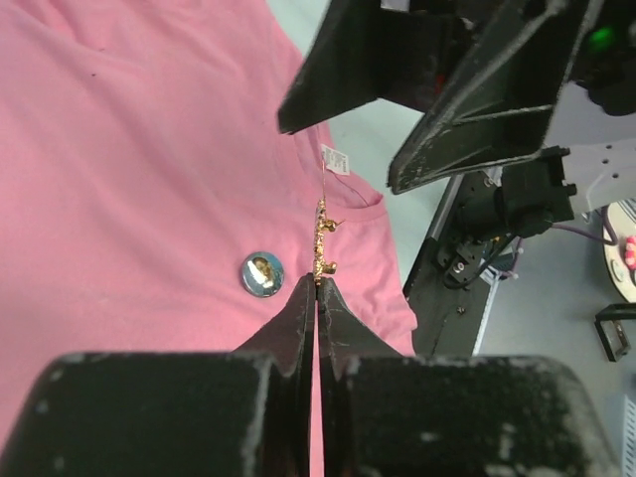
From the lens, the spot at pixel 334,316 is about 10.4 cm away.
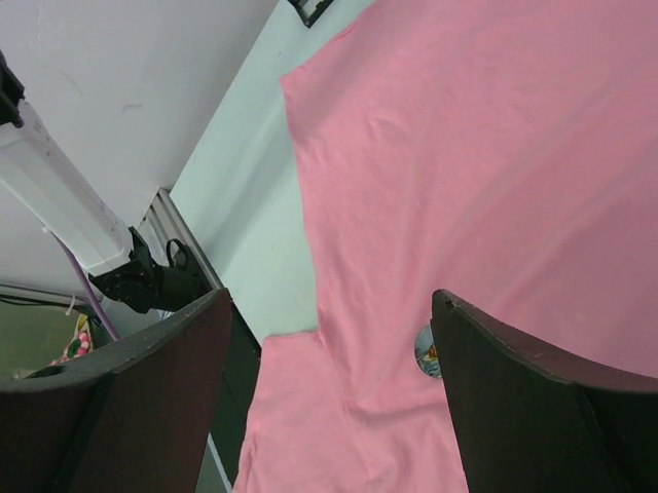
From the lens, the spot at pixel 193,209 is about 70.4 cm away.
